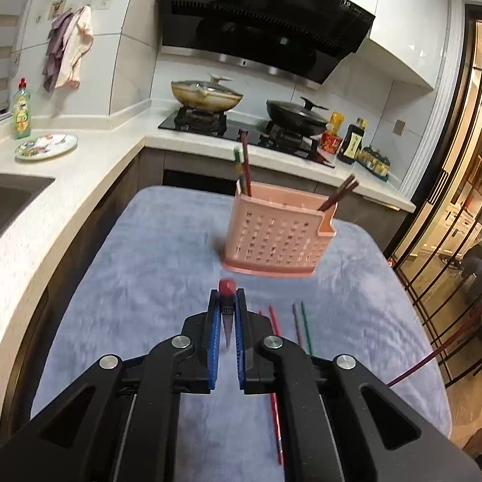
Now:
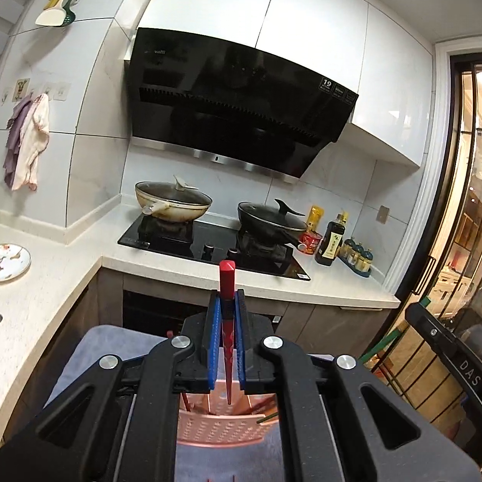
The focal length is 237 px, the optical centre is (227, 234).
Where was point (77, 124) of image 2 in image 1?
[122, 26]
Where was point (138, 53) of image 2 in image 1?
out of view
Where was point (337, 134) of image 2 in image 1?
[356, 46]
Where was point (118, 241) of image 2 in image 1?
[158, 127]
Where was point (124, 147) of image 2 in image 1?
[154, 56]
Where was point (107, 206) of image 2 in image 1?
[140, 107]
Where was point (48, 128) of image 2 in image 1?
[93, 32]
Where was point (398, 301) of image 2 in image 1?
[414, 206]
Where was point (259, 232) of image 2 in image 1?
[288, 122]
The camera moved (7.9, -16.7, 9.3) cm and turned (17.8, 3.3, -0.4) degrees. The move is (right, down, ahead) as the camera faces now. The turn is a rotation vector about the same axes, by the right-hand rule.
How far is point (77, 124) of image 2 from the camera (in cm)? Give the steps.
Match in image 1: (122, 26)
Lens distortion: too large to triangulate
Estimated depth ≈ 53.1 cm
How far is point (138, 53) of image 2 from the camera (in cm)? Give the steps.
Match in image 1: out of view, so can't triangulate
Estimated depth ≈ 62.7 cm
